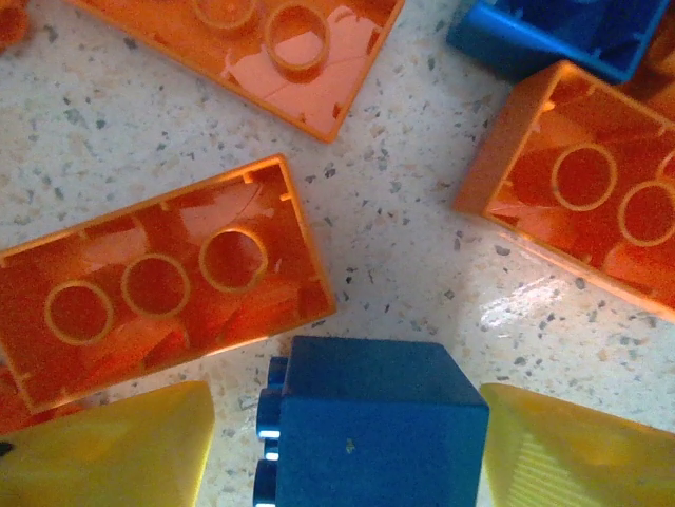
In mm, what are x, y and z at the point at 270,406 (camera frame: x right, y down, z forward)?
(-13, 30, 81)

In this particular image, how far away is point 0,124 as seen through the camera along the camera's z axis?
3.63 inches

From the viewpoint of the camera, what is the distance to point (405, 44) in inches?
3.68

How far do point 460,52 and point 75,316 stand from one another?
10.1cm

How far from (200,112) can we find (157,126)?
0.034 ft

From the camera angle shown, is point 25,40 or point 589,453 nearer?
point 589,453

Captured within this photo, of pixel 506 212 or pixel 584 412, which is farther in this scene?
pixel 506 212

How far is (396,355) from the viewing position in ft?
0.31

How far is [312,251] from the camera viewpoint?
0.256ft

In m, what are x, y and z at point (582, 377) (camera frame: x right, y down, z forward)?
(0.066, 0.033, 0.109)

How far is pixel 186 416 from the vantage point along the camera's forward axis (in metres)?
0.08

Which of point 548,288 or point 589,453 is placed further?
point 548,288

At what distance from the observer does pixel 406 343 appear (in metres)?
0.10

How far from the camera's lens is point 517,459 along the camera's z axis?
0.07 meters

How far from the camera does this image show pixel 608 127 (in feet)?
0.28

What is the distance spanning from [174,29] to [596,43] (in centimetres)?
8.5

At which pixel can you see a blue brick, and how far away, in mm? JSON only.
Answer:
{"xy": [369, 413], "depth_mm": 74}

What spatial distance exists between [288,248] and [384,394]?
0.131ft
